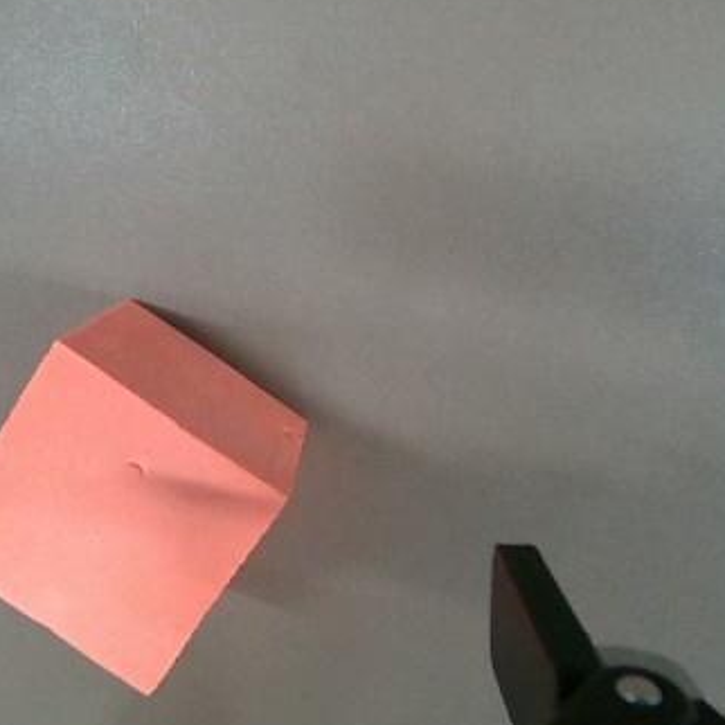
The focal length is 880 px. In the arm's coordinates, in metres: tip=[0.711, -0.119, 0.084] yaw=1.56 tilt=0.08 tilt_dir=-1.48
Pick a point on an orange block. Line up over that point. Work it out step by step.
Orange block: pixel (136, 473)
Spot straight below the gripper: (254, 534)
Offset right in the picture ≈ -0.026 m
Offset up in the picture ≈ 0.014 m
Picture right, in the arm's axes = (cos(yaw), sin(yaw)) = (cos(1.56), sin(1.56)) = (0.011, 1.000)
Picture up, in the arm's axes = (-sin(yaw), cos(yaw)) = (-1.000, 0.011)
Move = offset right · picture right + offset up · picture up = -0.026 · (0.011, 1.000) + 0.014 · (-1.000, 0.011) = (-0.014, -0.026) m
Goal = tip + move = (0.711, -0.119) + (-0.014, -0.026) = (0.697, -0.145) m
Distance to move = √((-0.014)² + (-0.026)²) = 0.030 m
Lined up already (within 0.02 m)? 0.030 ≥ 0.02, so no
